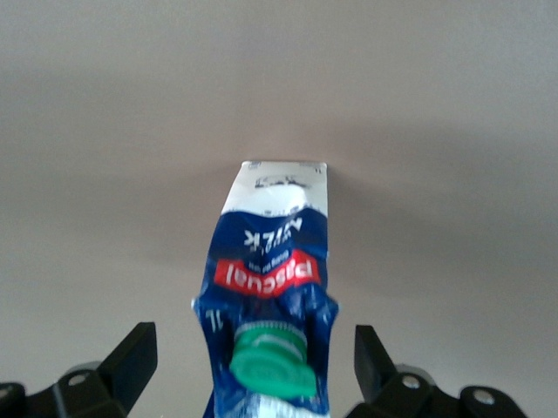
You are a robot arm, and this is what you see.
<question>Give the 3D distance separating the cap seen at column 271, row 358 and the point at column 75, row 52.</question>
<answer>28.3 centimeters</answer>
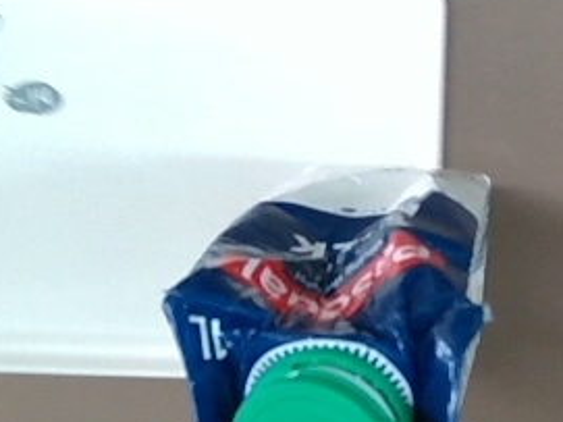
<question>Give the 3D distance separating the point at column 260, row 350 and the tray seen at column 133, row 229.</question>
<answer>30.5 centimeters</answer>
